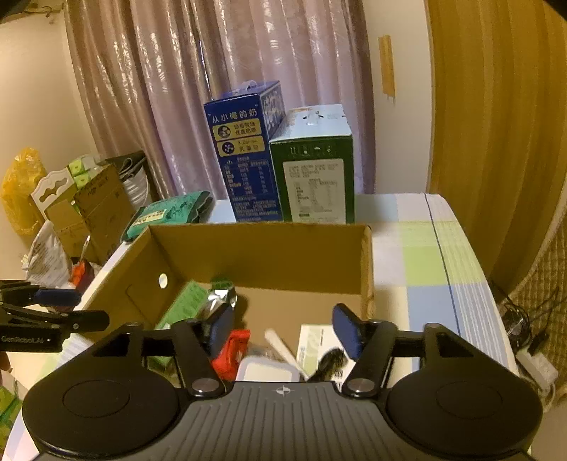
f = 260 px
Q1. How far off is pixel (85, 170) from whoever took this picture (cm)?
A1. Close to 109.5 cm.

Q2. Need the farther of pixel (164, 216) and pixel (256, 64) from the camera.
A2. The more distant is pixel (256, 64).

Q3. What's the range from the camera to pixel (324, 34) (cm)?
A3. Depth: 93.2 cm.

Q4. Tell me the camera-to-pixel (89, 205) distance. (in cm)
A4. Roughly 98.3 cm.

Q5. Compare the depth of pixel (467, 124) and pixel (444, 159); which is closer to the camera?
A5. Pixel (467, 124), it seems.

